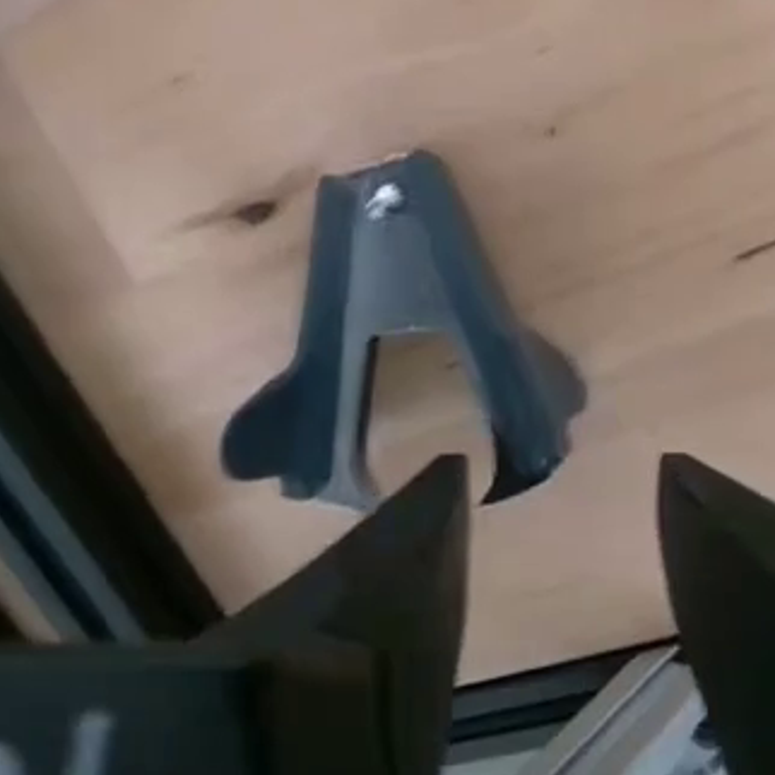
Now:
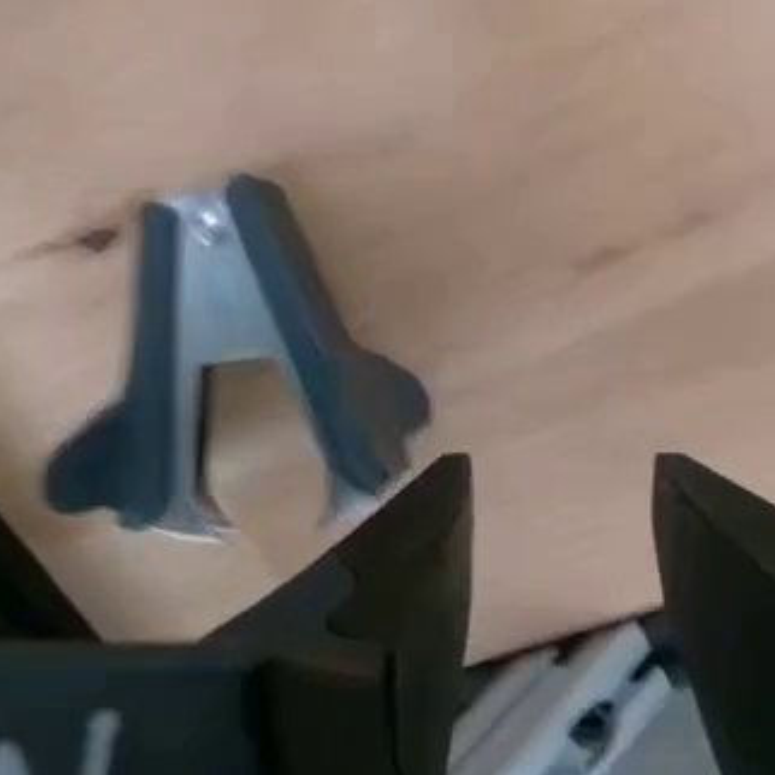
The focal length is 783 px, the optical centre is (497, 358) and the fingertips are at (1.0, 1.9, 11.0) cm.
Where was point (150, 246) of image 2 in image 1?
[323, 220]
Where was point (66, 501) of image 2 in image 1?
[242, 469]
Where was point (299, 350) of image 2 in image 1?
[471, 326]
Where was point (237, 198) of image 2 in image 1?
[413, 171]
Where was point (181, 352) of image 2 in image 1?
[349, 325]
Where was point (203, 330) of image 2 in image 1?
[372, 304]
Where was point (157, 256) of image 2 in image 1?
[331, 230]
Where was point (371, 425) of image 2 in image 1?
[536, 404]
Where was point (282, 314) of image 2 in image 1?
[454, 289]
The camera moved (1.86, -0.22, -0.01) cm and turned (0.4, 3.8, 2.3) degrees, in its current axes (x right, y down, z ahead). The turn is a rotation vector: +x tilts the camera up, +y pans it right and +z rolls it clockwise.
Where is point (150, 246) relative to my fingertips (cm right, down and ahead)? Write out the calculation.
Match in image 1: (323, 220)
Lens distortion: small
With the camera's turn undone = (323, 220) rotated by (-0.4, -3.8, -2.3) degrees = (262, 232)
Disparity in x = 262 - 150 = 112 px
Pixels from centre = 262 - 497 = -235 px
Depth = (focal length * move right - pixels from centre * move ahead) / disparity = (783 * 1.86 - (-235) * (-0.01)) / 112 = (1456.38 - 2.35) / 112 = 1454.03 / 112 = 13.0 cm
Right of the camera = (x - centre x) * depth / focal length = (150 - 497) * 13.0 / 783 = -5.8 cm
Down from the camera = (y - centre y) * depth / focal length = (246 - 358) * 13.0 / 783 = -1.9 cm
Offset = (right, down, depth) - fingertips = (-5.8, -1.9, 13.0) - (1.0, 1.9, 11.0) = (-6.8, -3.8, 2.0) cm
Is that point where the fingertips would close? no
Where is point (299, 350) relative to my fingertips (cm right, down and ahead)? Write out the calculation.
Match in image 1: (471, 326)
Lens distortion: small
With the camera's turn undone = (471, 326) rotated by (-0.4, -3.8, -2.3) degrees = (418, 333)
Disparity in x = 418 - 299 = 119 px
Pixels from centre = 418 - 497 = -79 px
Depth = (focal length * move right - pixels from centre * move ahead) / disparity = (783 * 1.86 - (-79) * (-0.01)) / 119 = (1456.38 - 0.79) / 119 = 1455.59 / 119 = 12.2 cm
Right of the camera = (x - centre x) * depth / focal length = (299 - 497) * 12.2 / 783 = -3.1 cm
Down from the camera = (y - centre y) * depth / focal length = (350 - 358) * 12.2 / 783 = -0.1 cm
Offset = (right, down, depth) - fingertips = (-3.1, -0.1, 12.2) - (1.0, 1.9, 11.0) = (-4.1, -2.0, 1.2) cm
Is that point where the fingertips would close? no
